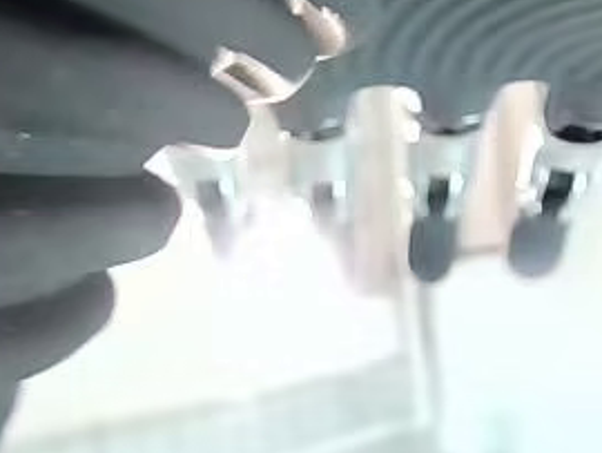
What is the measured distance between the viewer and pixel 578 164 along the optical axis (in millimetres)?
156

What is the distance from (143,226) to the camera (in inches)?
2.97

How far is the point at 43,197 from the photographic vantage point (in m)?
0.065

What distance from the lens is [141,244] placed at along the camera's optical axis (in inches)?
3.02

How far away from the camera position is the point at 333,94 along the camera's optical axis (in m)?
0.128

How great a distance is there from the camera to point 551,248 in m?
0.180

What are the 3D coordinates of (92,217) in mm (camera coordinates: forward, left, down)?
(70, 21, -1)

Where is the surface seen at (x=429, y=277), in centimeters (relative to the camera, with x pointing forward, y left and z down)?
(20.4, -3.9, 1.6)

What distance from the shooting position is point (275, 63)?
0.254 ft

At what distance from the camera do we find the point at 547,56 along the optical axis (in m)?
0.106

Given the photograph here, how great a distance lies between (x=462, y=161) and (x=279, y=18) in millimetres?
104

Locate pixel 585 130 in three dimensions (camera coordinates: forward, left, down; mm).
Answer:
(139, -58, -19)

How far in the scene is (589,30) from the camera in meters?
0.100
